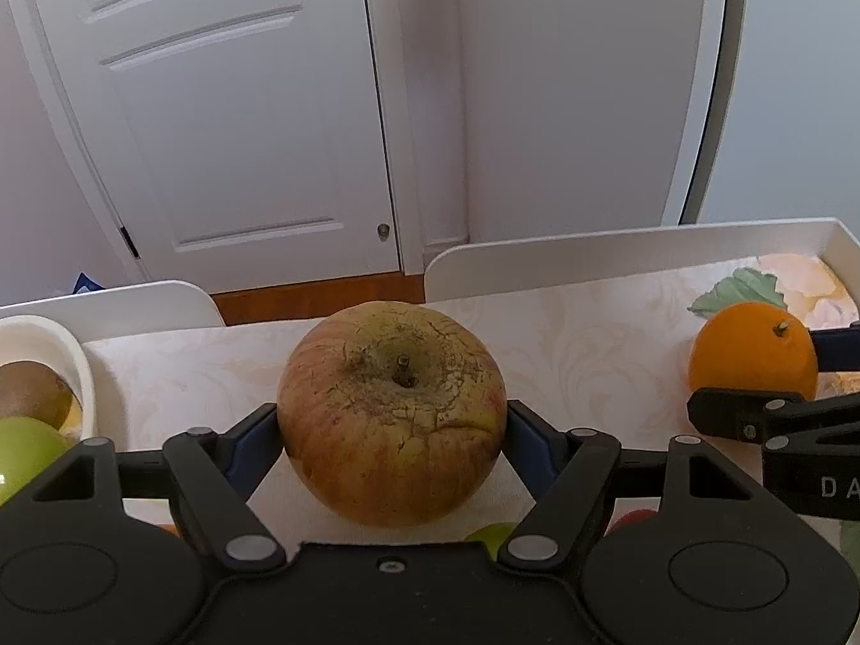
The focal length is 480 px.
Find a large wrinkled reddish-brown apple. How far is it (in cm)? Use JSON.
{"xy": [393, 408], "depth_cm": 11.7}
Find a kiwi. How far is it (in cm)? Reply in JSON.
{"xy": [22, 397], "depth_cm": 17.1}
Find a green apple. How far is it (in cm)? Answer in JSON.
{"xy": [9, 466], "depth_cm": 12.8}
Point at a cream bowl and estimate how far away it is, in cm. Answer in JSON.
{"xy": [73, 352], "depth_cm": 19.1}
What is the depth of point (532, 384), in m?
0.199
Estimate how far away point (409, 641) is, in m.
0.044
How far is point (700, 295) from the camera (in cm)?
21.9
